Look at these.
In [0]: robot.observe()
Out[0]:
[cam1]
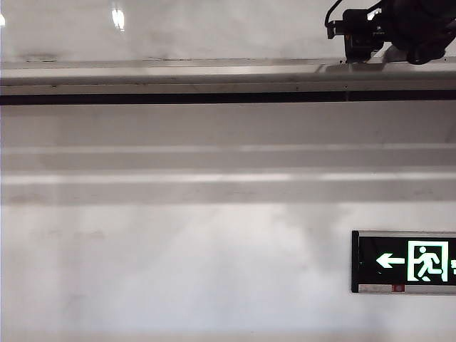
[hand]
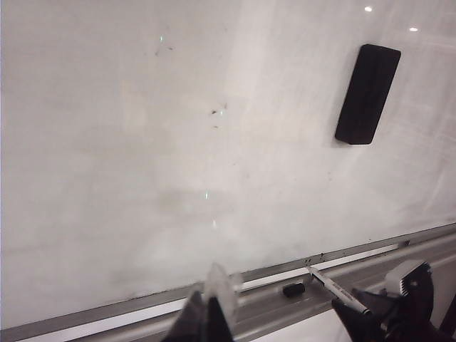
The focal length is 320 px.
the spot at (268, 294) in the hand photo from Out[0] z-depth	485 millimeters
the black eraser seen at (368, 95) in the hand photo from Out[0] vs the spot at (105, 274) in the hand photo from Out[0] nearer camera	the spot at (105, 274) in the hand photo from Out[0]
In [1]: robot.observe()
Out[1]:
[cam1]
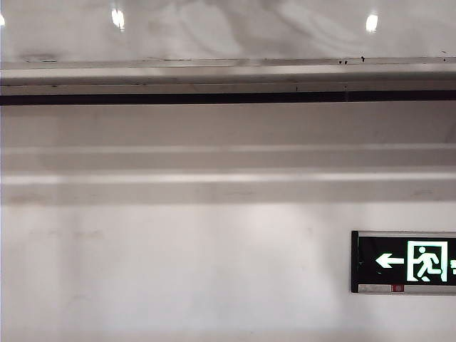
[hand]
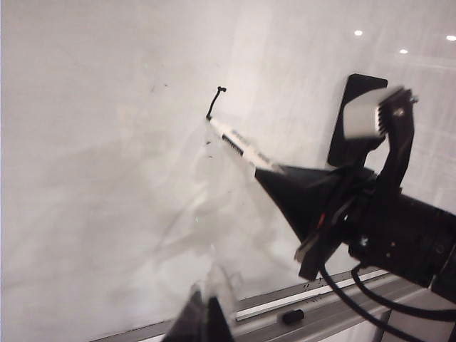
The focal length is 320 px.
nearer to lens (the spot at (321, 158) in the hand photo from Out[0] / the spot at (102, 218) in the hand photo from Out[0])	the spot at (102, 218) in the hand photo from Out[0]
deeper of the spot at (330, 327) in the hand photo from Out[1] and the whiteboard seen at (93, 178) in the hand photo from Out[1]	the spot at (330, 327) in the hand photo from Out[1]
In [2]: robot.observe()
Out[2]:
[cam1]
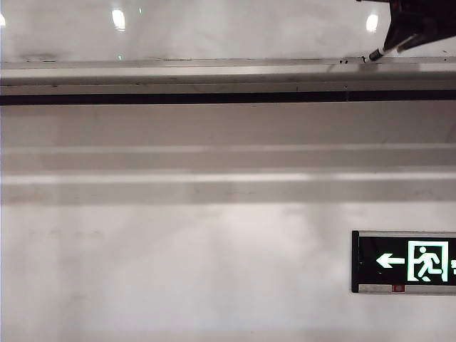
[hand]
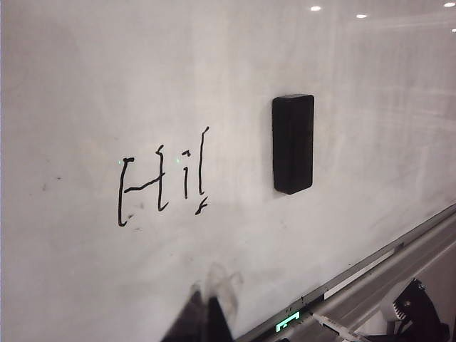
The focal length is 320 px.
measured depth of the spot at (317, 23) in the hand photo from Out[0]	352 millimeters
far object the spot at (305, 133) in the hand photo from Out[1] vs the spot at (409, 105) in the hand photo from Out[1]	the spot at (305, 133) in the hand photo from Out[1]
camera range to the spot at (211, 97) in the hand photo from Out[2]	345 millimeters
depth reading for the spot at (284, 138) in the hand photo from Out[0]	395 millimeters
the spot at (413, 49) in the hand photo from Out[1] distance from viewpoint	478 millimeters
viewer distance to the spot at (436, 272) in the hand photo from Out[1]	214 millimeters
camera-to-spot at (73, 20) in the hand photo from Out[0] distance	234 millimeters
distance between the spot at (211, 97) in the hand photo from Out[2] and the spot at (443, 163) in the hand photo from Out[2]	700 millimeters
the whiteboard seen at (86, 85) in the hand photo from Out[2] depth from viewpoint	268 millimeters
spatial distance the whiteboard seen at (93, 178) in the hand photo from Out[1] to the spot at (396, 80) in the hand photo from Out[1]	437 millimeters
